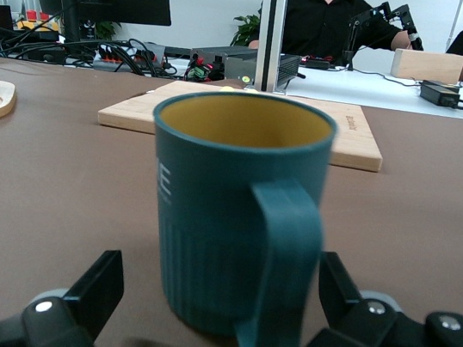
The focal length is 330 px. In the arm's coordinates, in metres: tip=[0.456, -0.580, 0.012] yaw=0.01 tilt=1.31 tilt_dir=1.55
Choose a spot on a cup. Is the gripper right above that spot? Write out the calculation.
Cup: pixel (235, 210)
Spot straight below the gripper: (218, 300)
Gap right in the image: about 0.004 m
Gap up in the image: about -0.029 m (measured in the arm's xy plane; from this camera angle, the point appears above the landing spot)
Image right, in the arm's axes = (cos(yaw), sin(yaw)) = (cos(0.01), sin(0.01)) = (1.000, 0.010)
Image up, in the arm's axes = (-sin(yaw), cos(yaw)) = (-0.010, 1.000)
Move = gap right * image right + gap up * image up = 0.004 * (1.000, 0.010) + (-0.029) * (-0.010, 1.000) = (0.004, -0.029) m
Goal = tip + move = (0.456, -0.580) + (0.004, -0.029) = (0.460, -0.609) m
Distance to move = sqrt(0.004^2 + (-0.029)^2) = 0.029 m
Lined up (within 0.02 m)? 0.029 >= 0.02, so no
